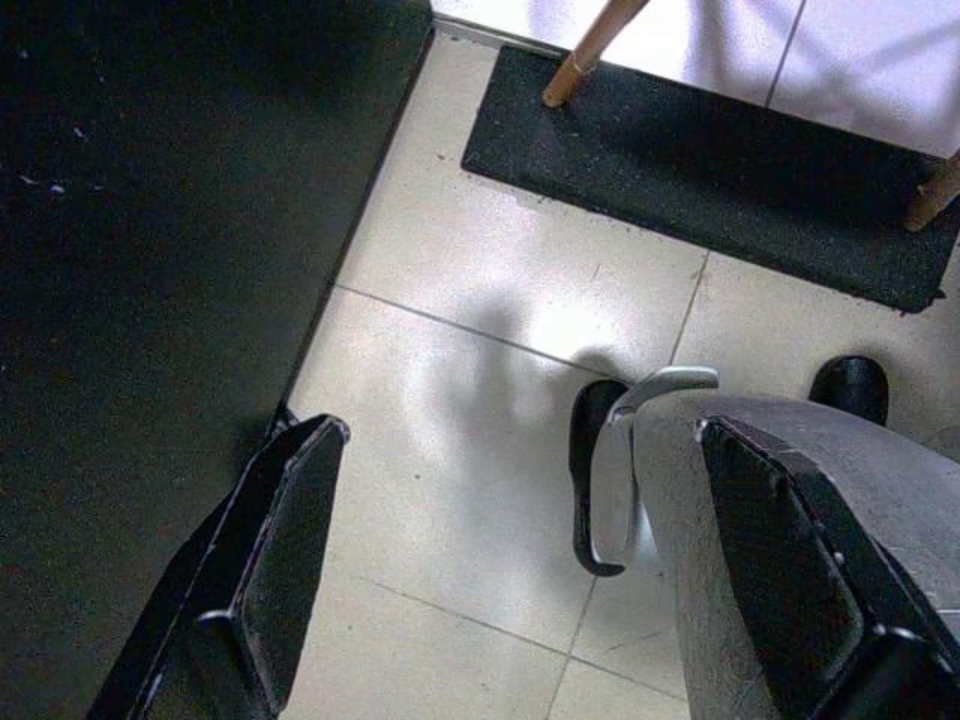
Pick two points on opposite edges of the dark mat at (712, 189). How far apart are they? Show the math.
Actual size ≈ 13.6 cm
Edge pixels: (695, 243), (741, 102)
Size in the image = √((741 − 695)² + (243 − 102)²) = 148 px
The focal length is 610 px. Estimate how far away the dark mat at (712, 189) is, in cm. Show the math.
Depth = focal length × actual size / size in the image = 610 × 13.6 / 148 = 56.1 cm
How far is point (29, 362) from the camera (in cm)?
27.2
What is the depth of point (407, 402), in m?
0.621
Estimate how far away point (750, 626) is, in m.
0.091
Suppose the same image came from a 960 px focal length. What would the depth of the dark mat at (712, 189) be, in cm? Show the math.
Depth = focal length × actual size / size in the image = 960 × 13.6 / 148 = 88.2 cm
